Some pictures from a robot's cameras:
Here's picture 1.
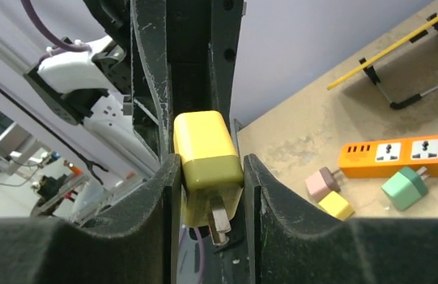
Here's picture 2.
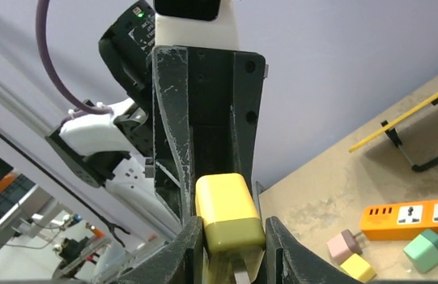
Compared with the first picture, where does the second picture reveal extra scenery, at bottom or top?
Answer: top
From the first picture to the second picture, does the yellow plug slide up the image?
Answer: no
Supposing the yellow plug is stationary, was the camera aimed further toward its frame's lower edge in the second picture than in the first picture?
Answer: no
